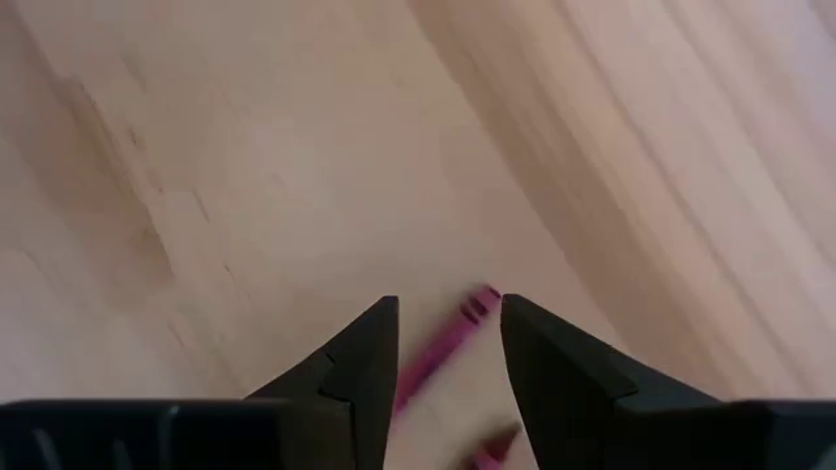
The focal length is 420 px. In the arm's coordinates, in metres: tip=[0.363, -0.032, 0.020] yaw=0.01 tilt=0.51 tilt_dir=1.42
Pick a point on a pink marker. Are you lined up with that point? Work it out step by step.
Pink marker: at (480, 304)
Going straight down, the gripper lands at: (440, 306)
Error right in the picture ~ 0.014 m
Error up in the picture ~ 0.001 m
Picture right, in the arm's axes = (cos(yaw), sin(yaw)) = (cos(0.01), sin(0.01)) = (1.000, 0.010)
Picture up, in the arm's axes = (-sin(yaw), cos(yaw)) = (-0.010, 1.000)
Move = error right * picture right + error up * picture up = 0.014 * (1.000, 0.010) + 0.001 * (-0.010, 1.000) = (0.014, 0.001) m
Goal = tip + move = (0.363, -0.032) + (0.014, 0.001) = (0.377, -0.031) m
Distance to move = sqrt(0.014**2 + 0.001**2) = 0.014 m
Lined up (within 0.02 m)? 0.014 < 0.02, so yes
